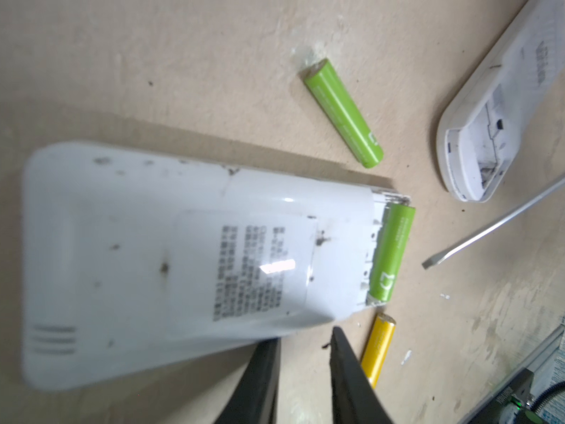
### To find the yellow battery at 384,323 in a copy of this photo flipped top-to-bottom, should you look on the right or left?
Right

### If the gripper ignored the item closer to the image's top edge, which of the yellow battery at 384,323 or the green battery at 323,81 would it pick?
The yellow battery

